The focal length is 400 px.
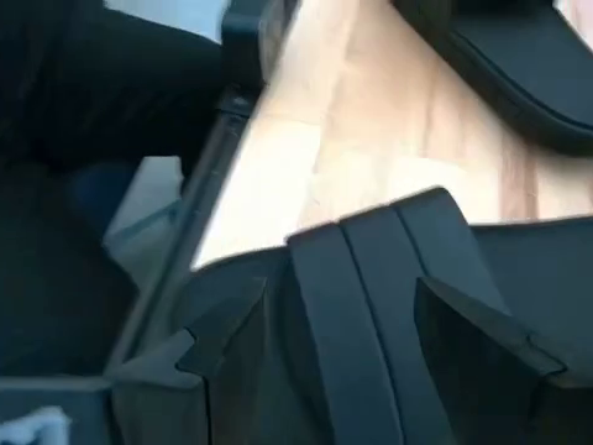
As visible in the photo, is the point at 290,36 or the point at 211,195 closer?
the point at 211,195

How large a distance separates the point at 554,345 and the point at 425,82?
252mm

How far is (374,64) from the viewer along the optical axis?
283 mm

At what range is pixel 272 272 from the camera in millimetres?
180

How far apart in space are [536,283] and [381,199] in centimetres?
9.3

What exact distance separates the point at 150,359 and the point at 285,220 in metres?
0.169

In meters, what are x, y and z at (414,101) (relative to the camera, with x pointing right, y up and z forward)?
(0.082, 0.083, 0.273)

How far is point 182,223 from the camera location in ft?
0.711

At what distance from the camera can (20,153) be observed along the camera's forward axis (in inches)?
18.92

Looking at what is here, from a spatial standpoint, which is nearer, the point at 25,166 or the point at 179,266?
the point at 179,266

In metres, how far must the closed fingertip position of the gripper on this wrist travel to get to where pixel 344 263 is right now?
0.056

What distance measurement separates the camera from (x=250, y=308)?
0.271 feet

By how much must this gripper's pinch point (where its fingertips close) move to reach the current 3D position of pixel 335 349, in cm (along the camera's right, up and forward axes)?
(0.2, -2.8, 3.8)

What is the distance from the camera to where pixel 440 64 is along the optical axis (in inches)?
11.34

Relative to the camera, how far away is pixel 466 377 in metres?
0.077

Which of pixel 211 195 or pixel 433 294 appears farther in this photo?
pixel 211 195

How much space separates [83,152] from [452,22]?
1.690 ft

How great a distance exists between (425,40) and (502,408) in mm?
292

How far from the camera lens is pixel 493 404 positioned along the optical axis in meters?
0.068

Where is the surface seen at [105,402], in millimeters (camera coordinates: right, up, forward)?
(-17, -16, 35)

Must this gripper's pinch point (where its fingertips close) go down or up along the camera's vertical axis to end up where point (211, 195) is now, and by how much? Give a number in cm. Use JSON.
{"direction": "up", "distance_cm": 3.4}

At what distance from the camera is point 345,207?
23.5cm

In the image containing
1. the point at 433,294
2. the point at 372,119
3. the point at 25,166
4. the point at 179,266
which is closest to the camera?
the point at 433,294

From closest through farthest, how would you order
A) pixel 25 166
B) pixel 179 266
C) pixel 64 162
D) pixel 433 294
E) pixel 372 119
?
pixel 433 294
pixel 179 266
pixel 372 119
pixel 25 166
pixel 64 162

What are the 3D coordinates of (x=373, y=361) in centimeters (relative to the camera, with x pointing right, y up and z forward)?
(2.9, -5.1, 14.6)

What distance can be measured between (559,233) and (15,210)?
0.497 m

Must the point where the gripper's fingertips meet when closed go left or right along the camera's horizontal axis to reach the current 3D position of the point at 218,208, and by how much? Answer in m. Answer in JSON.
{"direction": "left", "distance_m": 0.057}
